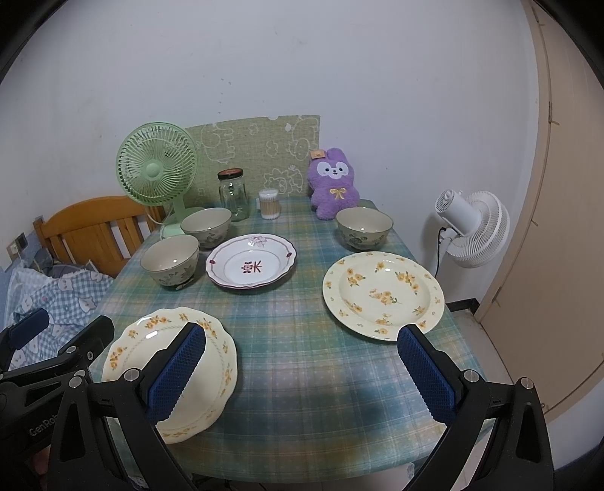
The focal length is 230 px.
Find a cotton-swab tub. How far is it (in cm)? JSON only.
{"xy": [269, 204], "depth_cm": 61.4}
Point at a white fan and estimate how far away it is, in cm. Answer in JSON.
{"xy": [472, 227], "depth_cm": 60.2}
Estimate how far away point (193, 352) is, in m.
0.093
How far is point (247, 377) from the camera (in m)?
0.270
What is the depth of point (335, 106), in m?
0.581
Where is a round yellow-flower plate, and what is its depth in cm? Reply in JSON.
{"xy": [383, 295], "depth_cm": 38.1}
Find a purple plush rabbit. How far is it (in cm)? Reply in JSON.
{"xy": [333, 181], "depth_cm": 60.0}
